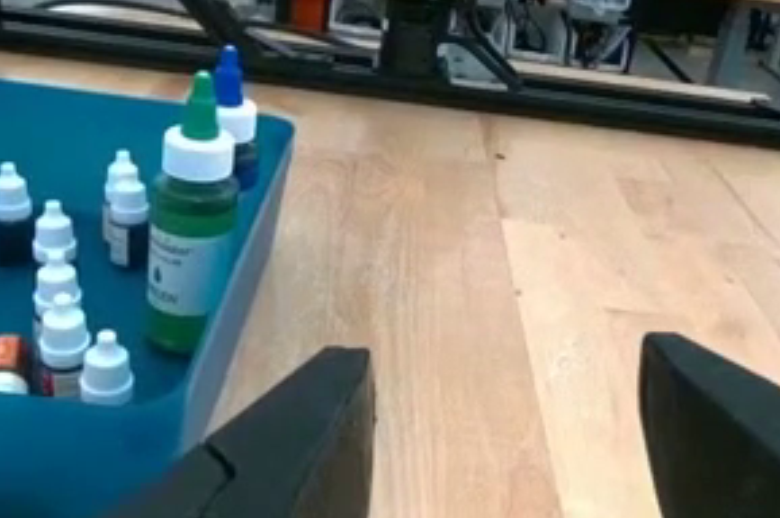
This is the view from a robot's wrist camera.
Not the length, the width: how wide is the taller green bottle? Use a full sentence.
A grasp on the taller green bottle requires a jaw opening of about 3 centimetres.
Estimate the actual length of the taller green bottle. Use a full sentence.
The overall length of the taller green bottle works out to 12 centimetres.
What's the range from the camera to the taller green bottle? Use a full sentence.
The photo places the taller green bottle at a depth of 34 centimetres.
